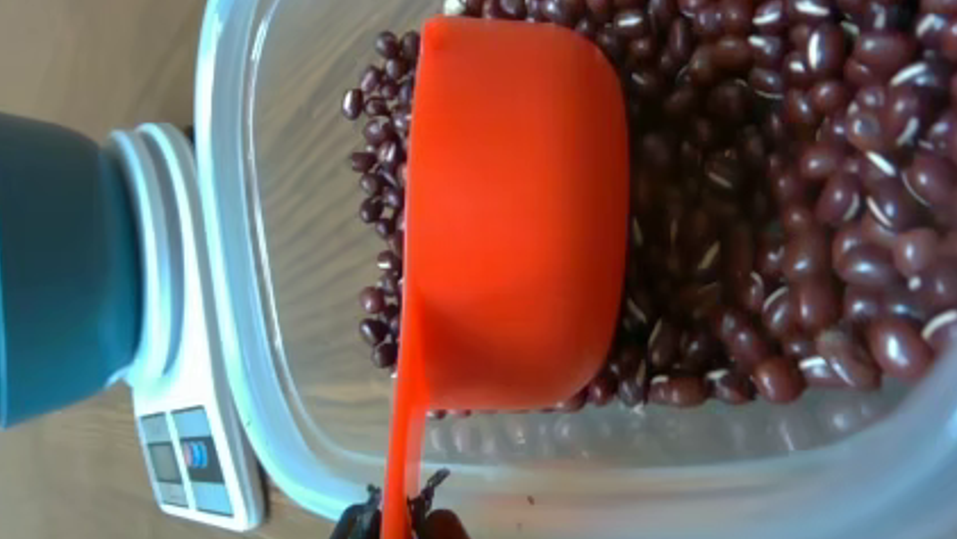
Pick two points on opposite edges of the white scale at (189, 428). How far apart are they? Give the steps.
Actual span ≈ 20.6 cm
Opposite edges: (130, 131), (211, 523)
Span in the image = √((211 − 130)² + (523 − 131)²) = 400 px
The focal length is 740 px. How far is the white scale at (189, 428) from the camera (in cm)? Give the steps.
Distance = focal length × actual span ÷ span in the image = 740 × 20.6 ÷ 400 = 38.1 cm
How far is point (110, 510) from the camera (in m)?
0.672
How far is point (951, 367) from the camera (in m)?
0.087
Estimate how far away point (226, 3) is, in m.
0.155
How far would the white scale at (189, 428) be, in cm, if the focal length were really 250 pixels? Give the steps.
Distance = focal length × actual span ÷ span in the image = 250 × 20.6 ÷ 400 = 12.9 cm
